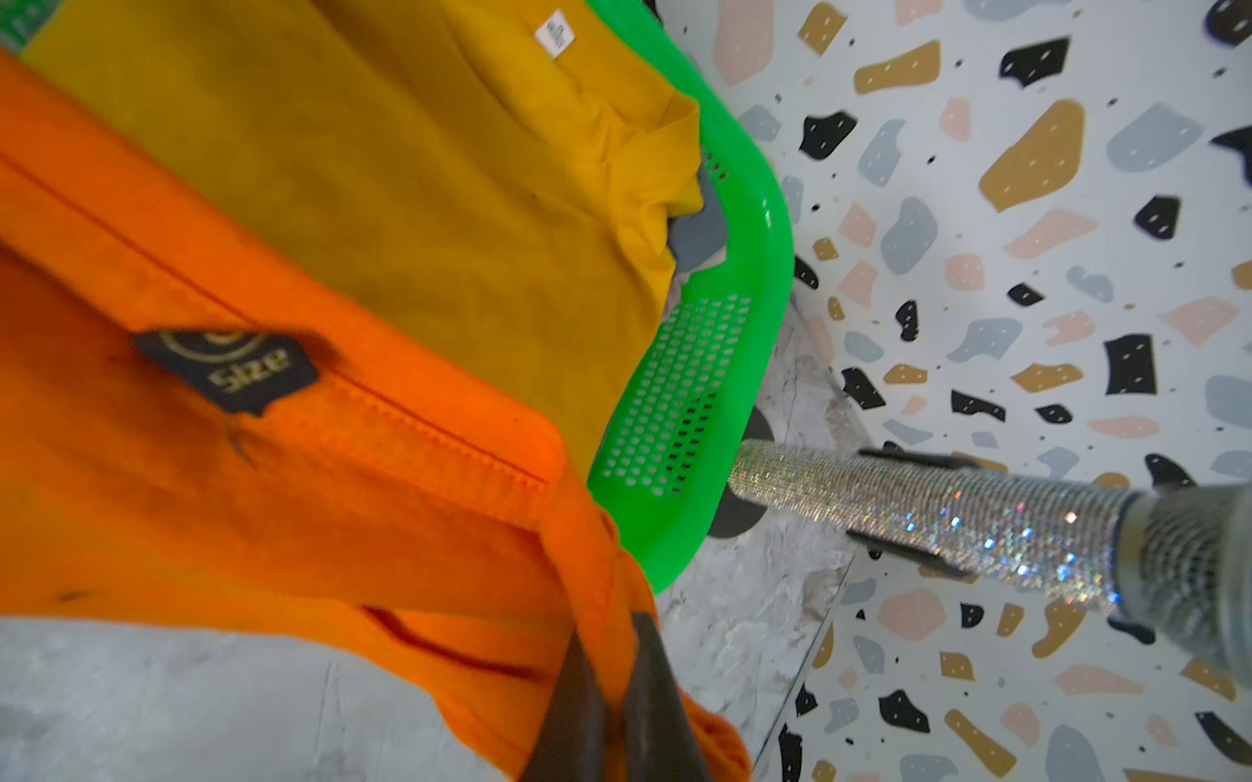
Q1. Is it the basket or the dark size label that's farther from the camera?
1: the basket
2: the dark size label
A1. 1

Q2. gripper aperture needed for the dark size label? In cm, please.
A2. 1.2 cm

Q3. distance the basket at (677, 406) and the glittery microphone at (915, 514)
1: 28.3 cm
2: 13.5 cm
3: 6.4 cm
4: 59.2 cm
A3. 2

